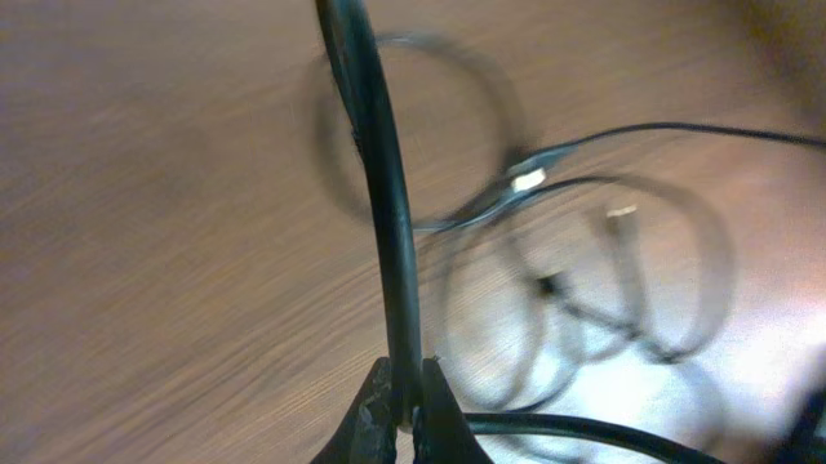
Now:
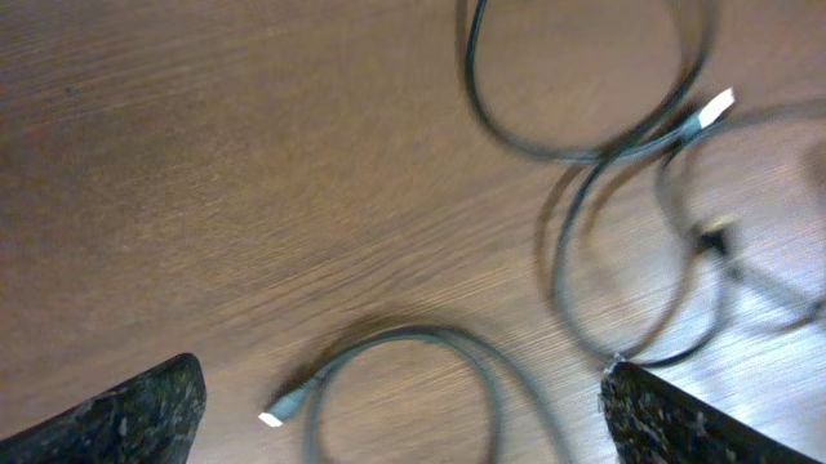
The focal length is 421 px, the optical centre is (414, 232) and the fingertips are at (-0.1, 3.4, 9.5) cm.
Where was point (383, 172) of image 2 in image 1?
[248, 257]
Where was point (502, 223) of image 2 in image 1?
[376, 295]
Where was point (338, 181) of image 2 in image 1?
[196, 272]
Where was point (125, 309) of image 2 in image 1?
out of view
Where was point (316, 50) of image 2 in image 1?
[160, 138]
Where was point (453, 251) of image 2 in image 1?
[331, 332]
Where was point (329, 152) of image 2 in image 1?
[183, 243]
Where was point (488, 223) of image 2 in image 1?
[363, 297]
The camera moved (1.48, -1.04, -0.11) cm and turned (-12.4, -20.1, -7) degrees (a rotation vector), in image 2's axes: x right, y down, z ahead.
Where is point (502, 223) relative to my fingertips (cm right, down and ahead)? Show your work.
Same point in image 1: (376, 295)
Lens distortion: small
With the camera's turn undone = (376, 295) rotated by (12.4, 20.1, 7) degrees = (524, 207)
Shift in x = 524 - 502 = 22 px
Pixels from centre = 524 - 414 = 110 px
Depth = (focal length · move right - pixels from centre · move ahead) / shift = (421 · 1.48 - 110 · (-0.11)) / 22 = (623.08 - (-12.1)) / 22 = 635.18 / 22 = 28.9 cm
Right of the camera = (x - centre x) · depth / focal length = (502 - 414) · 28.9 / 421 = 6.0 cm
Down from the camera = (y - centre y) · depth / focal length = (223 - 232) · 28.9 / 421 = -0.6 cm
From the fingertips = (right, down, depth) - fingertips = (6.0, -0.6, 28.9) - (-0.1, 3.4, 9.5) = (6.1, -4.0, 19.4) cm
Is that point where the fingertips would close? no
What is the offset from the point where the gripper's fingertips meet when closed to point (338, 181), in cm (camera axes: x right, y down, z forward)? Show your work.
Same point in image 1: (196, 272)
Lens distortion: small, but there's too little parallax to triangulate reliably
Depth by eye ≈ 28.1 cm
Right of the camera = (x - centre x) · depth / focal length = (338 - 414) · 28.1 / 421 = -5.1 cm
Down from the camera = (y - centre y) · depth / focal length = (181 - 232) · 28.1 / 421 = -3.4 cm
From the fingertips = (right, down, depth) - fingertips = (-5.1, -3.4, 28.1) - (-0.1, 3.4, 9.5) = (-5.0, -6.8, 18.6) cm
Is that point where the fingertips would close? no
